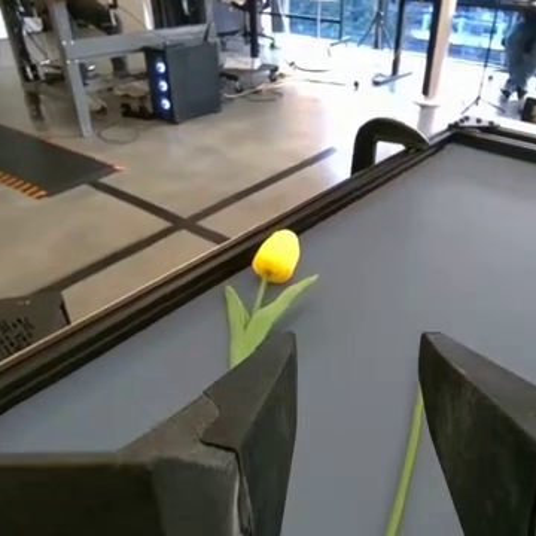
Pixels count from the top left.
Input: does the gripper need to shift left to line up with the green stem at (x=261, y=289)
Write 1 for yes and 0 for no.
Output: 1
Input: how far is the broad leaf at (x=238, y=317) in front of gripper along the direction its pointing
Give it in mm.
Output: 225
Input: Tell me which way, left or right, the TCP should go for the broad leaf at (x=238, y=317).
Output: left
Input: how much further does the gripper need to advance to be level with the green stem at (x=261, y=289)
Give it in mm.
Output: 259
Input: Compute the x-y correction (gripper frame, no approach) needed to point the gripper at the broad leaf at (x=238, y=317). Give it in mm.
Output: left 66, down 97
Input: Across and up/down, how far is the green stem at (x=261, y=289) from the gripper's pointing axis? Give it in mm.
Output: left 53, down 88
